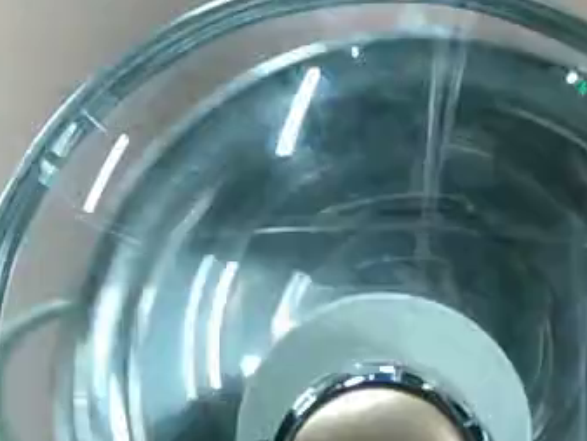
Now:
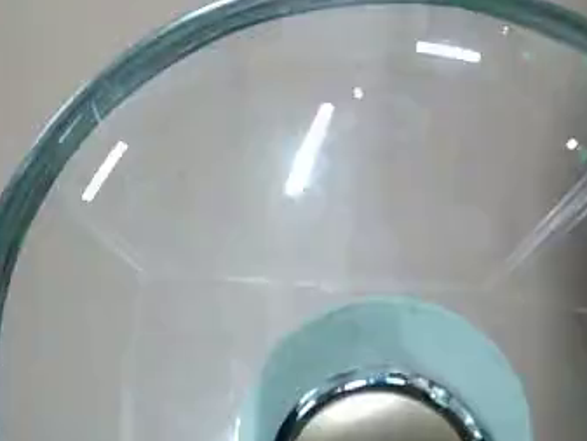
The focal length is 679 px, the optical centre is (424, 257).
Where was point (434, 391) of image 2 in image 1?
moved
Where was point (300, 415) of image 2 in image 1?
moved
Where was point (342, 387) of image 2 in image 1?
moved
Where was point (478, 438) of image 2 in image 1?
moved
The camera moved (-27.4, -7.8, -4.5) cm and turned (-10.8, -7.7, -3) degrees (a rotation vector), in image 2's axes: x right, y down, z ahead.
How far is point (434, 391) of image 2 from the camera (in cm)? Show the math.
Same point in image 1: it moved, so can't triangulate
Estimated depth ≈ 14.0 cm
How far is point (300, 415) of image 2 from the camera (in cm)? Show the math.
Same point in image 1: it moved, so can't triangulate
Estimated depth ≈ 13.8 cm
